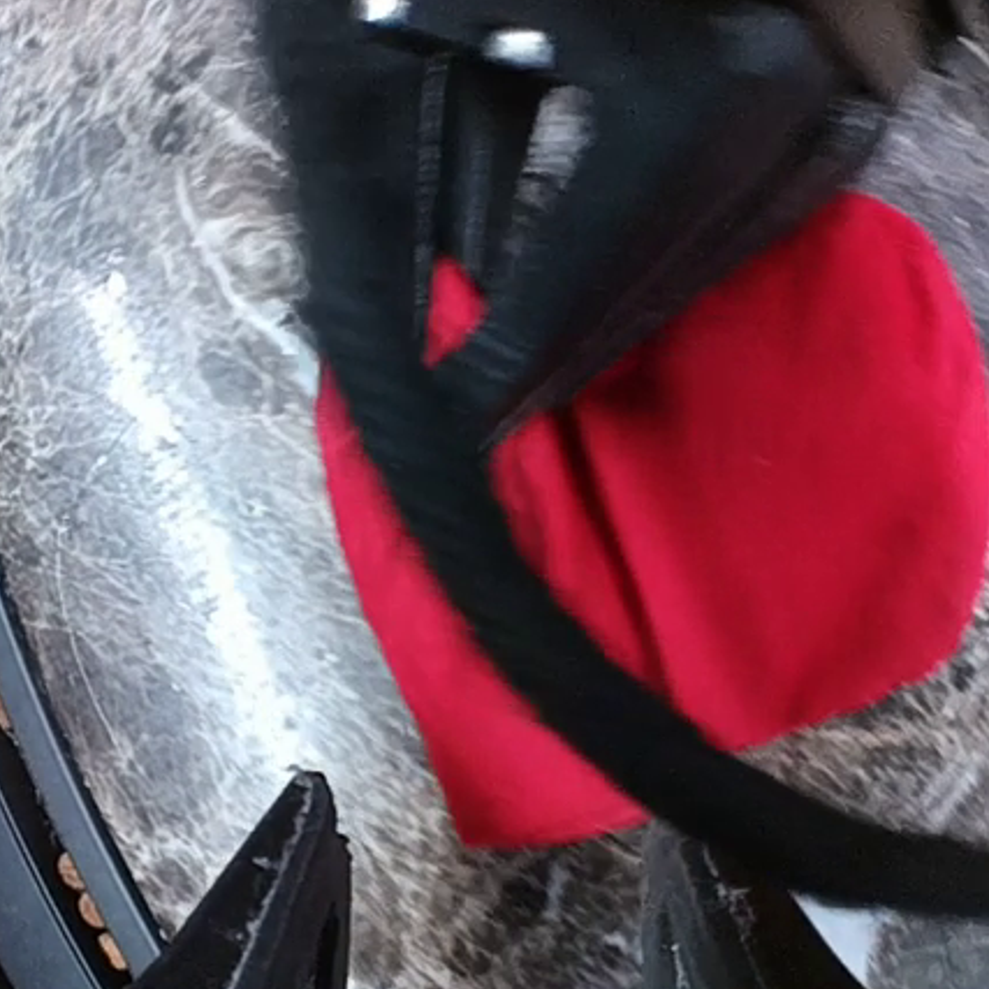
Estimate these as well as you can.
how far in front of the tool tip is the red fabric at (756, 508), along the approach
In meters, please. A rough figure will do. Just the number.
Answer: 0.05
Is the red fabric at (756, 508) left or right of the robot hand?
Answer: right
